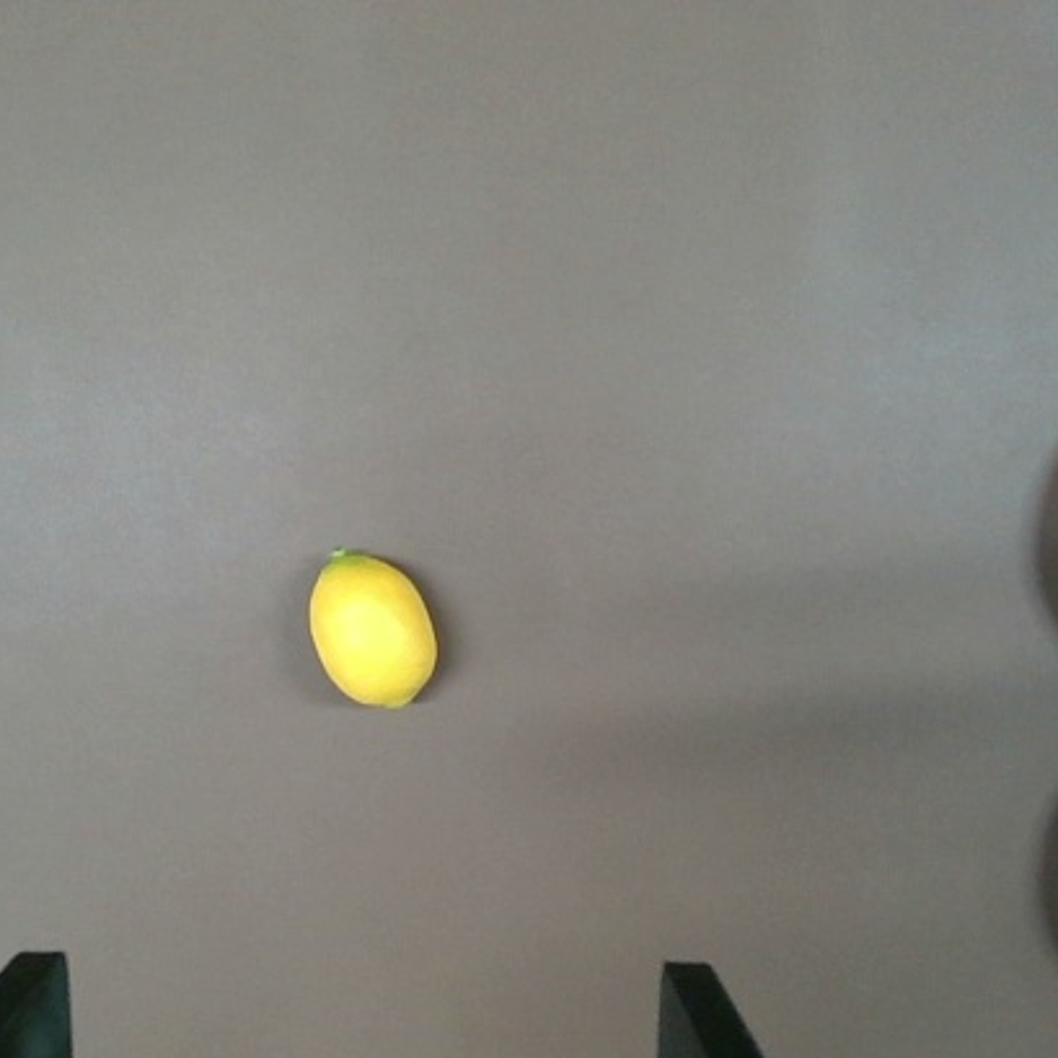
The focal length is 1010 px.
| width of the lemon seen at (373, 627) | 2.6 in |
